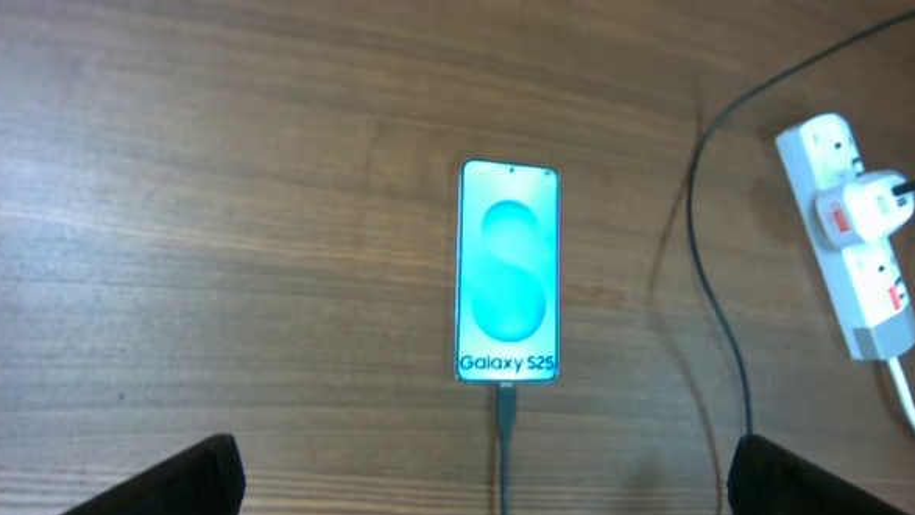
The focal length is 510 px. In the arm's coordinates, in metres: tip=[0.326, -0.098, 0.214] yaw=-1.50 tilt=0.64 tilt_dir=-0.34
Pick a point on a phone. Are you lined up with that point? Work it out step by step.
Phone: pixel (510, 192)
Spot straight below the gripper: (383, 381)
Gap right in the image ~ 0.079 m
Gap up in the image ~ 0.125 m
Image right, in the arm's axes = (cos(yaw), sin(yaw)) = (cos(-1.50), sin(-1.50)) = (0.071, -0.997)
Image up, in the arm's axes = (-sin(yaw), cos(yaw)) = (0.997, 0.071)
Move = gap right * image right + gap up * image up = 0.079 * (0.071, -0.997) + 0.125 * (0.997, 0.071) = (0.130, -0.070) m
Target = tip + move = (0.326, -0.098) + (0.130, -0.070) = (0.456, -0.168) m
Length of the move = sqrt(0.130**2 + (-0.070)**2) = 0.148 m
Lined up (within 0.02 m)? 0.148 >= 0.02, so no
